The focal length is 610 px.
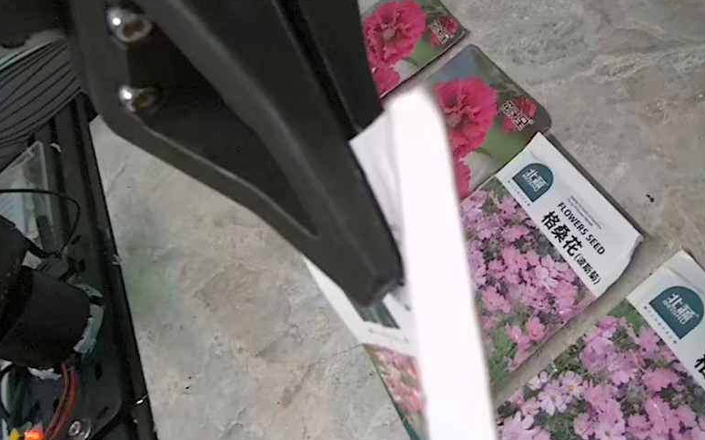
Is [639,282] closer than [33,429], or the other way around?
[639,282]

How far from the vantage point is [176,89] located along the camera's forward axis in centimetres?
14.3

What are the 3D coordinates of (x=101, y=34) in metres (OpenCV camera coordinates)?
(-0.047, -0.035, 0.129)

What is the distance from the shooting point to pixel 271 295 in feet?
1.569

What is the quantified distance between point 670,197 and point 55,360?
18.28 inches

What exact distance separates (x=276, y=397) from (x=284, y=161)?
34.7 centimetres

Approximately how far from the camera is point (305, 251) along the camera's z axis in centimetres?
12.7

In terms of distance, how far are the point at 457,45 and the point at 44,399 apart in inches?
16.08

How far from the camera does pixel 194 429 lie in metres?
0.464

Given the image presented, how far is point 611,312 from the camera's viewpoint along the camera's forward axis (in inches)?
12.96

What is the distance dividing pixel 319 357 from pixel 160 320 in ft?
0.527

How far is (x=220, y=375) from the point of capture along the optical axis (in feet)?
1.545

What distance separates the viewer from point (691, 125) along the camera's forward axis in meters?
0.348

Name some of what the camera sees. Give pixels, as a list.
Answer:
- red-pink seed packet [438, 275]

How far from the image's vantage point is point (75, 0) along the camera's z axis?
0.420ft

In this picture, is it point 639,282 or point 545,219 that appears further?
point 545,219

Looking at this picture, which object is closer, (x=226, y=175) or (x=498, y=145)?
(x=226, y=175)

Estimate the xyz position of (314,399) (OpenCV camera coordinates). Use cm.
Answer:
(-1.9, 10.5, 41.9)
